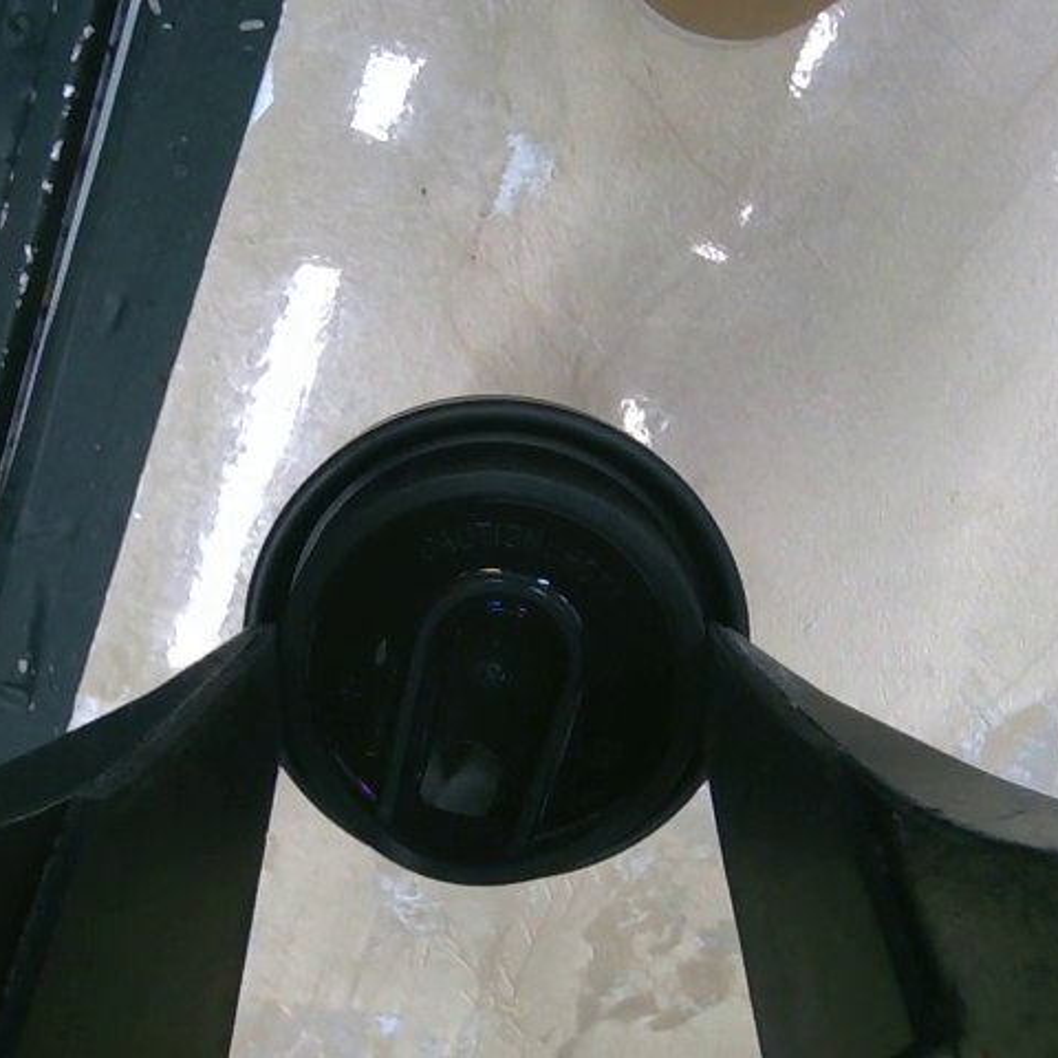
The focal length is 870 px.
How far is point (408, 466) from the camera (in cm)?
13.9
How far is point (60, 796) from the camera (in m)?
0.076
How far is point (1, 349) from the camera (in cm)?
23.0
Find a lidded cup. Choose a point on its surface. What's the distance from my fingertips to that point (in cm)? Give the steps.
Where the fingertips would meet: pixel (494, 647), depth ≈ 14.9 cm
Lidded cup: pixel (486, 554), depth ≈ 13.8 cm
Ahead = object depth - fingertip depth = 13.8 - 14.9 = -1.1 cm
Right of the fingertips ≈ -0.1 cm
Down from the fingertips ≈ -1.6 cm
Total distance = √(ahead² + right² + down²) = √((-1.1)² + (-0.1)² + (-1.6)²) = 1.9 cm
